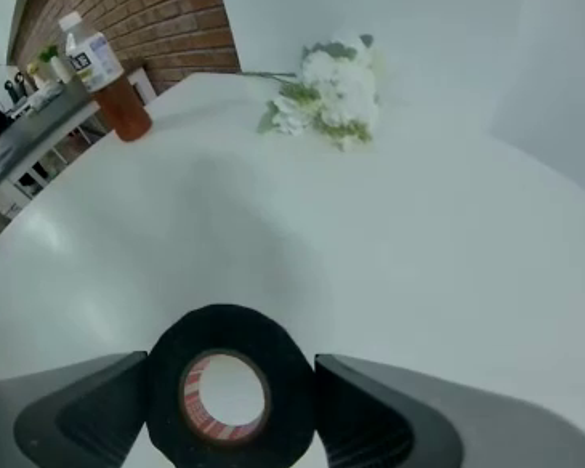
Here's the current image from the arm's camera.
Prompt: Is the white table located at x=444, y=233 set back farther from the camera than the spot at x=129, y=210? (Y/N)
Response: N.

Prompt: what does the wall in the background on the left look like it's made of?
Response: it looks like it's made of reddish-brown brick.

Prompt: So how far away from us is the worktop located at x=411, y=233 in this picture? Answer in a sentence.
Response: The worktop located at x=411, y=233 lies at roughly 7.9 inches from the camera.

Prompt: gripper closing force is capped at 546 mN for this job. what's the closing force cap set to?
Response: 546 mN

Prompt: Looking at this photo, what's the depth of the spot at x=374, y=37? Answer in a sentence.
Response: The depth of the spot at x=374, y=37 is 9.8 inches.

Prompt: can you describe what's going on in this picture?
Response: a gripper is holding a black roll of tape with a red and white inner core above a smooth white surface. further back there's a bunch of white flowers with green leaves, and a bottle of reddish-brown liquid with a white cap. a brick wall and a cluttered counter show up at the upper left.

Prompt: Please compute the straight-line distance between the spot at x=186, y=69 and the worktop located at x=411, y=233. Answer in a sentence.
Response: From the spot at x=186, y=69 to the worktop located at x=411, y=233 it is 28.1 inches.

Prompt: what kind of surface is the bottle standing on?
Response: a smooth white tabletop

